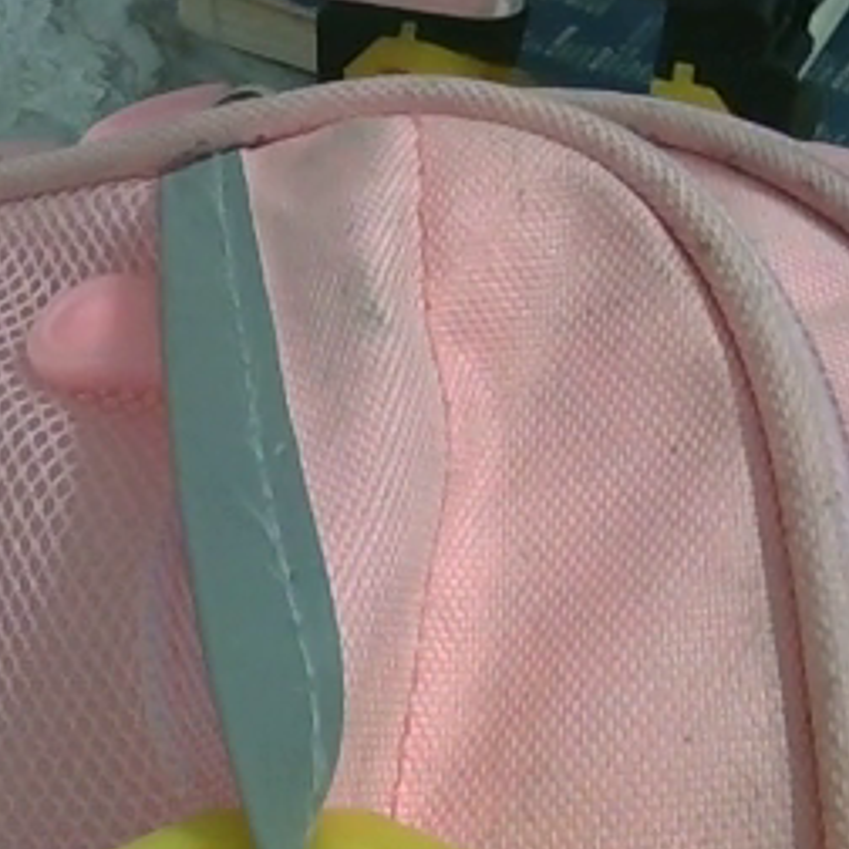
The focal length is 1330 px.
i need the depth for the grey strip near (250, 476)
109 mm.
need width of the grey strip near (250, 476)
10 mm.
